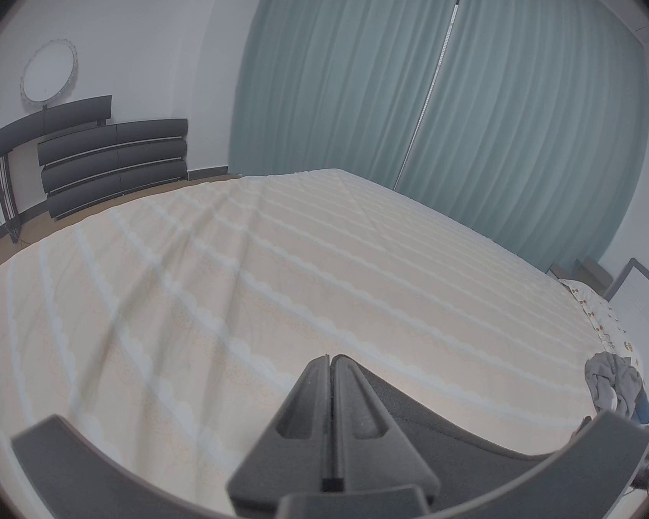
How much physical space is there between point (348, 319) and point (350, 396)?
0.557ft

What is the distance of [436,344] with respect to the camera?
8.92 inches

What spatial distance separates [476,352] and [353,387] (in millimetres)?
274

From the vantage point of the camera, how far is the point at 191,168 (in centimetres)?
155.1

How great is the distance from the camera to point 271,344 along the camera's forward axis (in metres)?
0.18

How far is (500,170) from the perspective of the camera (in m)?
0.87

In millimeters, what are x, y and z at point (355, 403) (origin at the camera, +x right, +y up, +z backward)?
(11, -51, -61)

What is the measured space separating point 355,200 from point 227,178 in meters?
1.66

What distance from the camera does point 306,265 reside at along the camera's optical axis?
0.973 ft

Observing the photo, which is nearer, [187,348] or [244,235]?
[187,348]

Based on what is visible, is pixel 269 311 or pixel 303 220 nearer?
pixel 269 311

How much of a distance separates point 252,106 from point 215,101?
343 millimetres

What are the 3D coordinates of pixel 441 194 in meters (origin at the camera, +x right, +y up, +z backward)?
(0.742, 0.414, -1.121)

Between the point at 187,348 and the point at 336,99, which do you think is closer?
the point at 187,348

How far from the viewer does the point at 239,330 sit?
0.18 meters

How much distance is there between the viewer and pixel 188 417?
0.11 meters

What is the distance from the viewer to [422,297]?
302 millimetres

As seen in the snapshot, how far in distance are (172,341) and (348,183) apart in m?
0.81

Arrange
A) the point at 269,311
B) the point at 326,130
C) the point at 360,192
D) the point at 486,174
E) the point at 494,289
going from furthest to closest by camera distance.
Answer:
the point at 326,130, the point at 486,174, the point at 360,192, the point at 494,289, the point at 269,311

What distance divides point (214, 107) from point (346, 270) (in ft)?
6.57

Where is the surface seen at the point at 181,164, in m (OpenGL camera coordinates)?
(-1.265, 0.836, -1.434)

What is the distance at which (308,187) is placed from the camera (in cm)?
62.5

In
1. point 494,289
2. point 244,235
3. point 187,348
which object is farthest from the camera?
point 494,289
